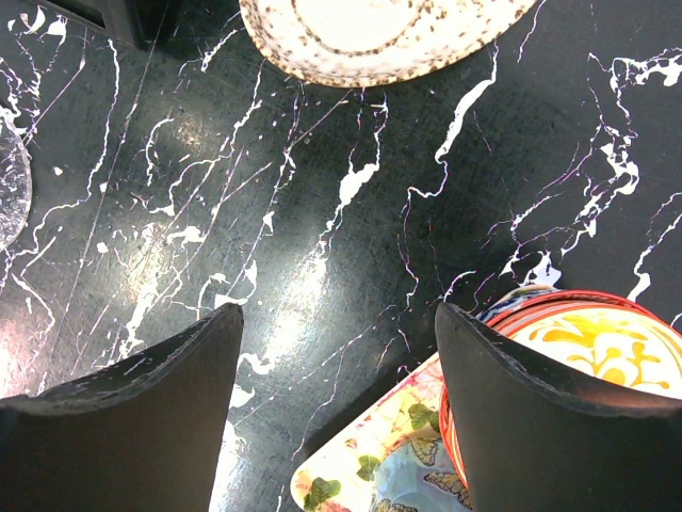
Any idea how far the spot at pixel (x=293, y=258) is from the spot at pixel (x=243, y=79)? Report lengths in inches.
4.0 inches
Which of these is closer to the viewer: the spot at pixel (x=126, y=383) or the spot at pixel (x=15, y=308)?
the spot at pixel (x=126, y=383)
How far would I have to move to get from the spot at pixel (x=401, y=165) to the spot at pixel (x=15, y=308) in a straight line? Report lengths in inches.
10.0 inches
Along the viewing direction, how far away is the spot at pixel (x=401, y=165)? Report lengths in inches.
9.0 inches
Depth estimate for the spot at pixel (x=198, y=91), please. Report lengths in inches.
8.8 inches
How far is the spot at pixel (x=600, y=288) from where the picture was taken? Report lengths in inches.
9.6 inches
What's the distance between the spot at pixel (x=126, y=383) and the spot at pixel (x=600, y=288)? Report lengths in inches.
10.0 inches
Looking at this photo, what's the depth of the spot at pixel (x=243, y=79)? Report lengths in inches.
8.7 inches
